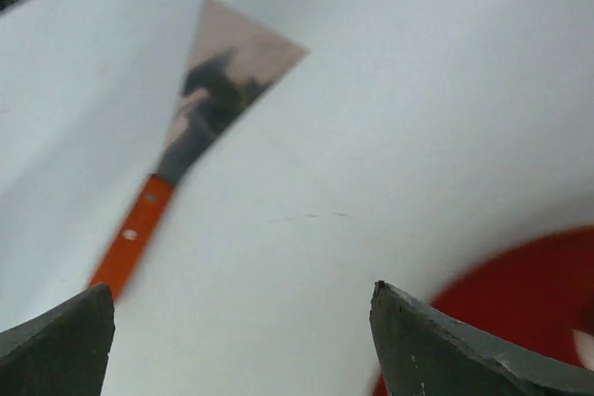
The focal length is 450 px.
Along the gripper's pointing direction, how far is the fingertip plane from the round red plate at 526,297? Answer in mm.
Answer: Around 64 millimeters to go.
Is the round red plate at 526,297 right of the gripper or left of it?
Answer: Right, as far as I can tell.
